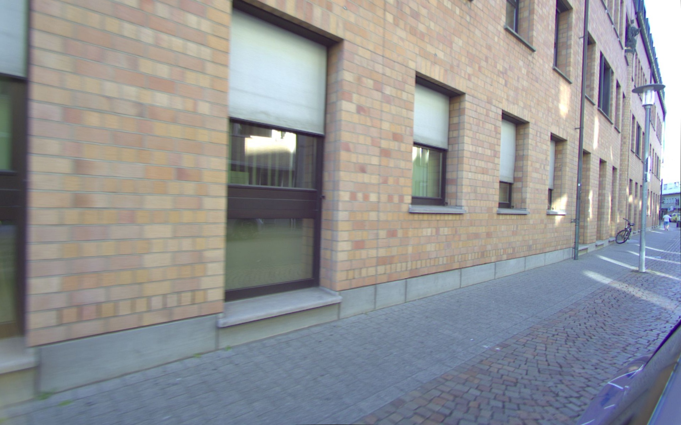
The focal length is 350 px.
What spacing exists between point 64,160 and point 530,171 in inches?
348

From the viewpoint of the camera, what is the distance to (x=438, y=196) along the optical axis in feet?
21.7

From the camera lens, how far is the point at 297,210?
455cm

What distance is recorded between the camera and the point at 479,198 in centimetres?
687

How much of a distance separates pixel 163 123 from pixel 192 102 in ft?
1.13

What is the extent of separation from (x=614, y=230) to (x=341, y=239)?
1789cm

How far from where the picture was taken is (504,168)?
26.9 feet

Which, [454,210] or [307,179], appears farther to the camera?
[454,210]

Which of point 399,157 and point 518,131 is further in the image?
point 518,131

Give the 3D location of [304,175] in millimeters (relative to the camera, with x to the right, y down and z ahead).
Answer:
(-414, -422, 4664)

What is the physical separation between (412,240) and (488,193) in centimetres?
254

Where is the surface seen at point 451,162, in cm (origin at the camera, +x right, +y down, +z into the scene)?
(220, -85, 670)

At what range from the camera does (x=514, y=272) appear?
7.99 m

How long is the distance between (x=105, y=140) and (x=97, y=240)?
79cm

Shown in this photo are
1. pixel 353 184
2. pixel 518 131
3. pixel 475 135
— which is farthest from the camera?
pixel 518 131

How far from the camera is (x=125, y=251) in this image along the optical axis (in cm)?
298

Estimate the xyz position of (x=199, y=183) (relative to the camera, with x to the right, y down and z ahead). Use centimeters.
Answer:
(-130, -23, 335)

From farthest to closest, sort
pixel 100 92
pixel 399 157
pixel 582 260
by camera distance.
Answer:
pixel 582 260, pixel 399 157, pixel 100 92

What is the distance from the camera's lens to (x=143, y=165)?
3.05 m

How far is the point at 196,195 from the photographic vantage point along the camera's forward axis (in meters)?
3.35

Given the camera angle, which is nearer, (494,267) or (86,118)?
(86,118)

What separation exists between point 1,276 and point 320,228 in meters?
3.17

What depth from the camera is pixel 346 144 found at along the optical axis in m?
4.56
